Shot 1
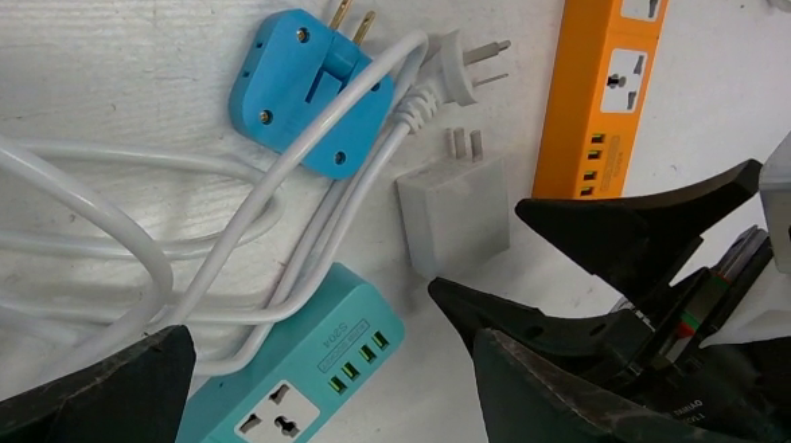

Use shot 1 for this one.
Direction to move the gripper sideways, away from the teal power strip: right.
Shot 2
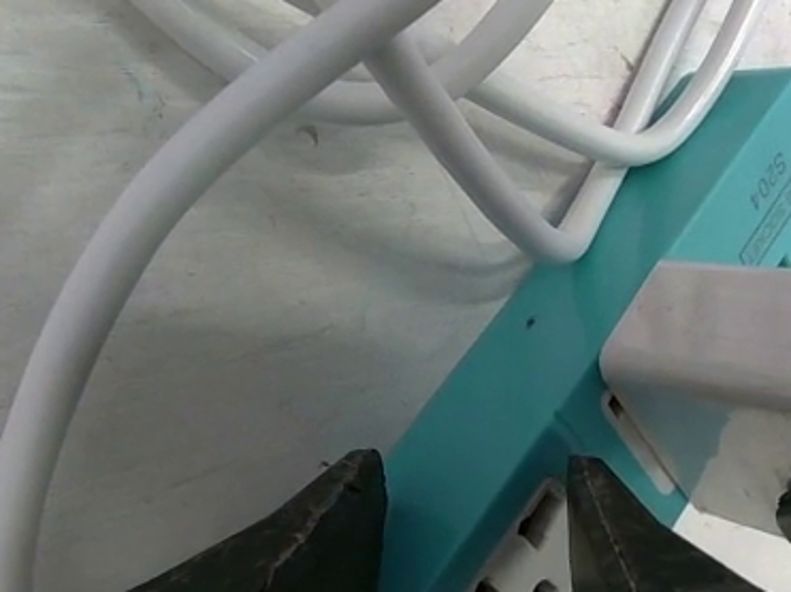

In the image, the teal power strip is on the right.
